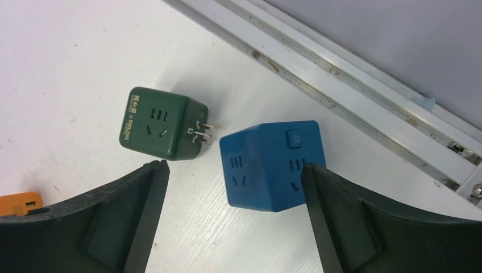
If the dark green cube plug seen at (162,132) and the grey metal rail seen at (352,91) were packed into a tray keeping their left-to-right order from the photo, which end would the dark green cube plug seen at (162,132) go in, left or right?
left
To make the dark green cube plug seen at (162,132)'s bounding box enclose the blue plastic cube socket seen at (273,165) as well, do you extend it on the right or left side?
right
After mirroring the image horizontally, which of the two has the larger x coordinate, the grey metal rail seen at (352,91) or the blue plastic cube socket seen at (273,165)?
the blue plastic cube socket
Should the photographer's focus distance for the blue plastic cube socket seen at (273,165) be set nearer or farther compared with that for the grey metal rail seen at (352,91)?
nearer
